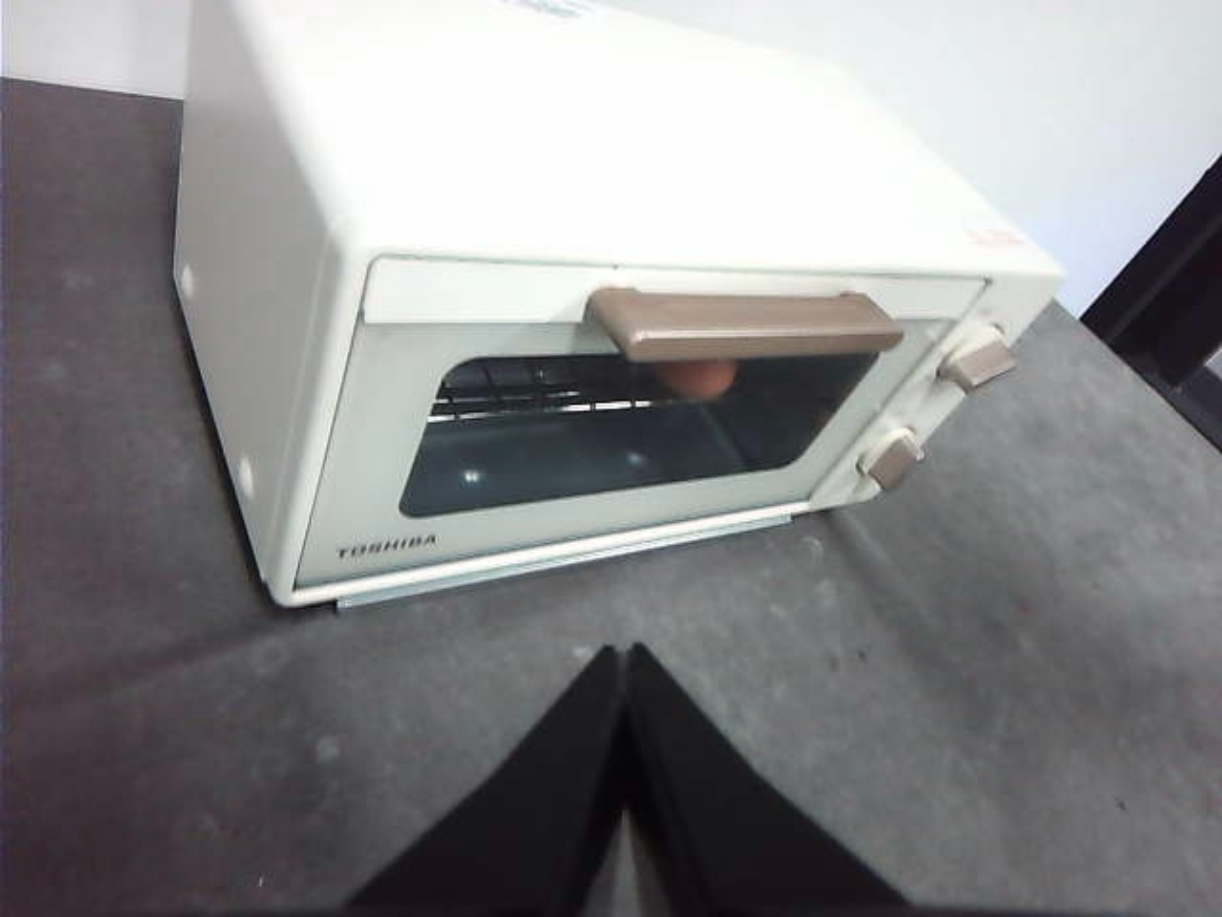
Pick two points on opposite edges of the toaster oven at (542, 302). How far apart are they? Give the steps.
True size ≈ 42.2 cm
Opposite edges: (182, 302), (1045, 302)
Size in the image = 1045 - 182 = 863 px
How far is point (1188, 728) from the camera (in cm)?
55.9
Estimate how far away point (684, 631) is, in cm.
45.3
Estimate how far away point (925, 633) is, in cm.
52.4
